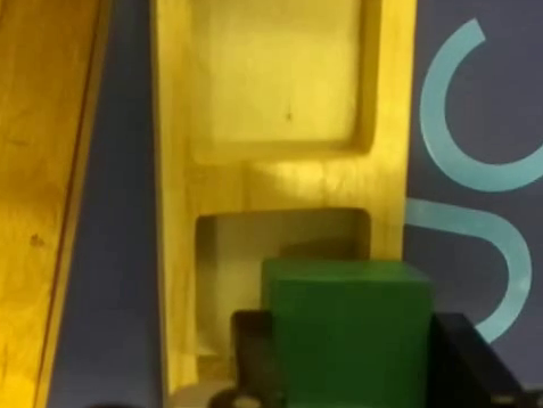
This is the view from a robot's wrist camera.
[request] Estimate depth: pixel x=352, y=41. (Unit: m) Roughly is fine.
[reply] Roughly 0.18 m.
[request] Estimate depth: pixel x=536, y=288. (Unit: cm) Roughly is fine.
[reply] The depth is 22 cm.
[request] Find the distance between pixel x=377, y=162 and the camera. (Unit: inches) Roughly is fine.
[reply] Roughly 7 in.
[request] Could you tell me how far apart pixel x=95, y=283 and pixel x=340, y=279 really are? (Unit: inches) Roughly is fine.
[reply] 2 in or so.
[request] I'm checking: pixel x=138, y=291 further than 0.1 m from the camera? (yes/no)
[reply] Yes
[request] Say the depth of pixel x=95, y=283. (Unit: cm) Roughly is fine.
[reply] It's about 19 cm away.
